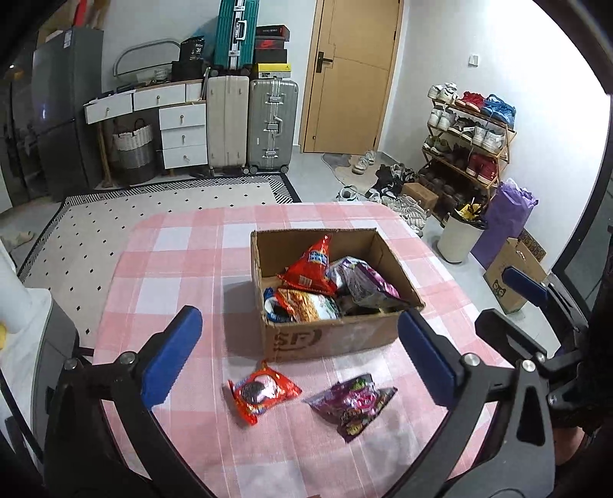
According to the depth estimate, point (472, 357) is 6.0cm from the camera.
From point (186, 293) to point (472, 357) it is 39.6cm.
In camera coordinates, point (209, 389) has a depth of 24.7cm.
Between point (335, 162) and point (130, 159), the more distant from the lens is point (335, 162).
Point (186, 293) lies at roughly 36.0cm from the camera.
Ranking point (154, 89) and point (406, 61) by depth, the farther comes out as point (406, 61).
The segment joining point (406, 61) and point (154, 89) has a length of 249.3cm.
